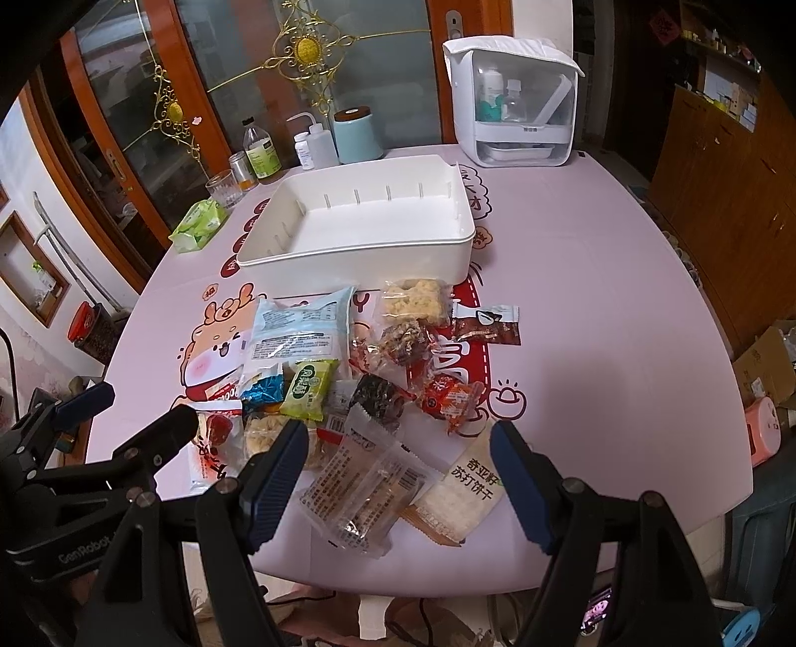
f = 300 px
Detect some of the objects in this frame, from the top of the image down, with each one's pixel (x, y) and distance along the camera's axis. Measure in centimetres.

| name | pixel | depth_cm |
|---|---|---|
| blue canister | [356, 140] | 57.5 |
| green labeled bottle | [263, 159] | 60.3 |
| clear drinking glass | [223, 187] | 60.2 |
| green snack packet | [204, 218] | 56.3 |
| white storage box | [366, 225] | 48.4 |
| clear plastic snack package | [428, 300] | 34.5 |
| clear plastic snack package | [319, 328] | 33.8 |
| clear plastic snack package | [408, 342] | 32.4 |
| green snack packet | [307, 390] | 28.9 |
| clear plastic snack package | [444, 396] | 27.7 |
| clear plastic snack package | [384, 401] | 29.2 |
| clear plastic snack package | [261, 431] | 28.6 |
| clear plastic snack package | [217, 452] | 26.4 |
| clear plastic snack package | [354, 502] | 22.7 |
| beige cracker packet | [454, 506] | 23.9 |

